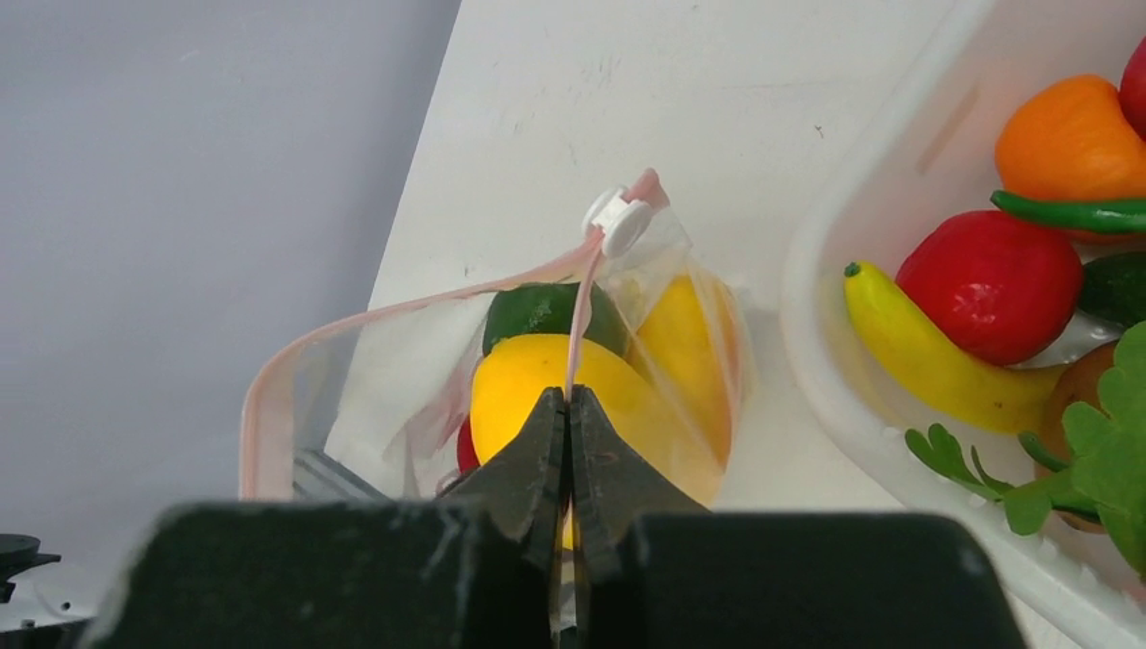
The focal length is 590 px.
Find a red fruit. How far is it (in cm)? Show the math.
Position in the image: (988, 276)
Endpoints: (943, 223), (1057, 336)
Span in pixels = sqrt((1057 - 943)^2 + (336 - 223)^2) = 161 px
Actual span ≈ 7.4 cm
Depth = focal length * actual span / span in pixels = 590 * 7.4 / 161 = 27.1 cm
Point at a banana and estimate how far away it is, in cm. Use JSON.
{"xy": [992, 398], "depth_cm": 27.3}
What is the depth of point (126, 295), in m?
0.582
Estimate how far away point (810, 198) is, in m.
0.413
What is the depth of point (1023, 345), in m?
0.273
